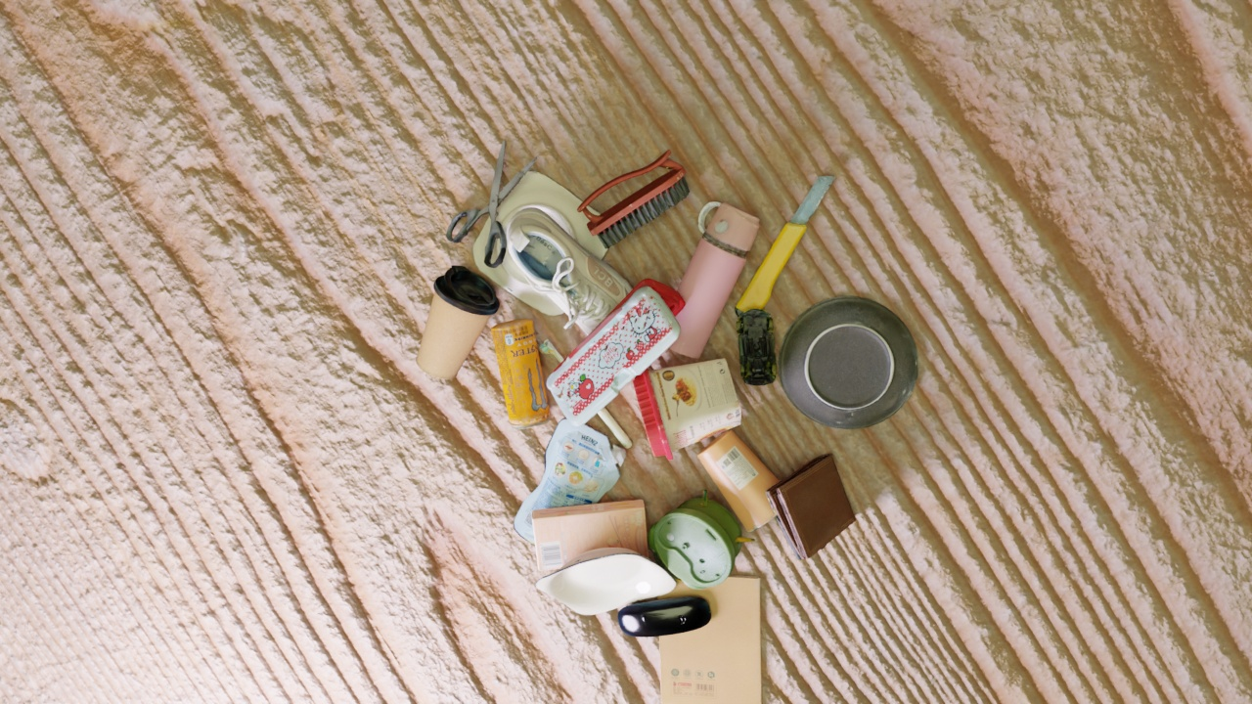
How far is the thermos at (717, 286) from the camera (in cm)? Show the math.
Opposite edges: (733, 206), (688, 357)
Real span across the view ≈ 20.6 cm
Span in the image = sqrt((733 - 688)^2 + (357 - 206)^2) = 158 px
Focal length ≈ 900 px
Depth = focal length * real span / span in the image = 900 * 20.6 / 158 = 117.3 cm
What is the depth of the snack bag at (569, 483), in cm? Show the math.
Opposite edges: (584, 425), (530, 543)
Real span across the view ≈ 18.3 cm
Span in the image = sqrt((584 - 530)^2 + (543 - 425)^2) = 130 px
Depth = focal length * real span / span in the image = 900 * 18.3 / 130 = 126.7 cm
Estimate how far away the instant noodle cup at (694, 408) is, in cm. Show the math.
Opposite edges: (642, 420), (736, 390)
Real span across the view ≈ 12.8 cm
Span in the image = sqrt((736 - 642)^2 + (420 - 390)^2) = 99 px
Depth = focal length * real span / span in the image = 900 * 12.8 / 99 = 116.4 cm
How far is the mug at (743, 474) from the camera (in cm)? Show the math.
Opposite edges: (716, 438), (772, 520)
Real span across the view ≈ 13.3 cm
Span in the image = sqrt((772 - 716)^2 + (520 - 438)^2) = 99 px
Depth = focal length * real span / span in the image = 900 * 13.3 / 99 = 120.9 cm
